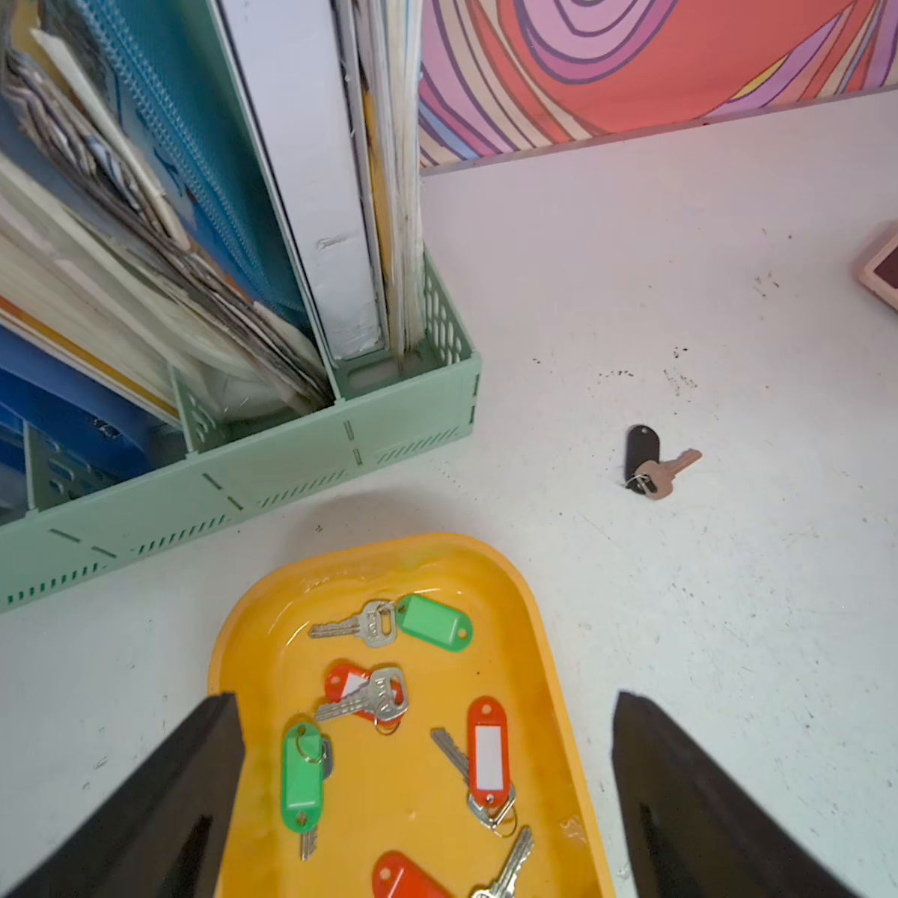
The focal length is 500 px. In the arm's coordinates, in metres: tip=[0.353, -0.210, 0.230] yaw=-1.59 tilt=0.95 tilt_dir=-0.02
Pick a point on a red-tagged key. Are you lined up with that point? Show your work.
Red-tagged key: pixel (487, 724)
Spot straight below the gripper: (424, 722)
Offset right in the image ≈ 0.036 m
Offset up in the image ≈ -0.001 m
Image right, in the arm's axes = (cos(yaw), sin(yaw)) = (cos(-1.59), sin(-1.59)) = (-0.019, -1.000)
Image up, in the arm's axes = (-sin(yaw), cos(yaw)) = (1.000, -0.019)
Move = offset right * image right + offset up * image up = 0.036 * (-0.019, -1.000) + (-0.001) * (1.000, -0.019) = (-0.002, -0.036) m
Goal = tip + move = (0.353, -0.210) + (-0.002, -0.036) = (0.351, -0.246) m
Length of the move = sqrt((-0.002)^2 + (-0.036)^2) = 0.036 m
Lined up (within 0.02 m)? 0.036 >= 0.02, so no
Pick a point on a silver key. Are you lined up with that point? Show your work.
Silver key: pixel (367, 625)
Spot straight below the gripper: (424, 722)
Offset right in the image ≈ -0.035 m
Offset up in the image ≈ 0.049 m
Image right, in the arm's axes = (cos(yaw), sin(yaw)) = (cos(-1.59), sin(-1.59)) = (-0.019, -1.000)
Image up, in the arm's axes = (-sin(yaw), cos(yaw)) = (1.000, -0.019)
Move = offset right * image right + offset up * image up = -0.035 * (-0.019, -1.000) + 0.049 * (1.000, -0.019) = (0.050, 0.034) m
Goal = tip + move = (0.353, -0.210) + (0.050, 0.034) = (0.403, -0.176) m
Length of the move = sqrt(0.050^2 + 0.034^2) = 0.060 m
Lined up (within 0.02 m)? 0.060 >= 0.02, so no
